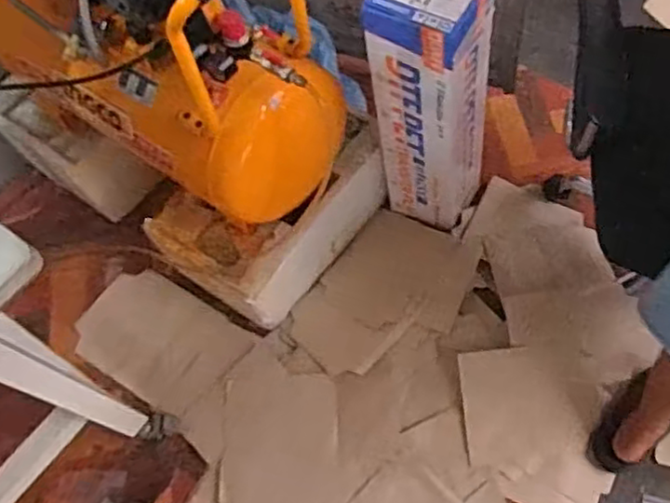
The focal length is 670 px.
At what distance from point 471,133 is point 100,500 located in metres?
1.014

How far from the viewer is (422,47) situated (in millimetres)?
995

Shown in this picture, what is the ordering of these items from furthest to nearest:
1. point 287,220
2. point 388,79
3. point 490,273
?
1. point 490,273
2. point 287,220
3. point 388,79

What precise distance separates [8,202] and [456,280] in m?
1.084

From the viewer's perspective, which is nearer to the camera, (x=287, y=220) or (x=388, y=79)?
(x=388, y=79)

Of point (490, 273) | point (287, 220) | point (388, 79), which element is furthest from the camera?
point (490, 273)

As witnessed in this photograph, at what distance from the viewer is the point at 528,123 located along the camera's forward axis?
163.9 cm

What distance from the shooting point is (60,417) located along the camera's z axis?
4.166ft

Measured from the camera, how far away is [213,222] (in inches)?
54.55

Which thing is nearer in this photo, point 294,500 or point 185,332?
point 294,500

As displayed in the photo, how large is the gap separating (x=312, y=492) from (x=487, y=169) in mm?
903

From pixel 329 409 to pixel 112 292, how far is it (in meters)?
0.606

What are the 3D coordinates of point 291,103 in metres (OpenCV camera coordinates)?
(-0.061, -0.245, 1.123)

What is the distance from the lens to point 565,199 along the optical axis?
1538 millimetres

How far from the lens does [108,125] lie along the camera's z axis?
4.223 feet

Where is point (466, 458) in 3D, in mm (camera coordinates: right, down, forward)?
(270, 409, 1317)

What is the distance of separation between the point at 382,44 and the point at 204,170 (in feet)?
1.166

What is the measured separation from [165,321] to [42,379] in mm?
403

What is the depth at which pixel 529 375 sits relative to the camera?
1.332 meters

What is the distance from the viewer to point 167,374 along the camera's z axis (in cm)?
154.8

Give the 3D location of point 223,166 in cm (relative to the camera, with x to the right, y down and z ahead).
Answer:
(-16.5, -13.8, 111.6)

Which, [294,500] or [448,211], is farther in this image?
[448,211]

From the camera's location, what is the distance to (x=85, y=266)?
1.680 metres
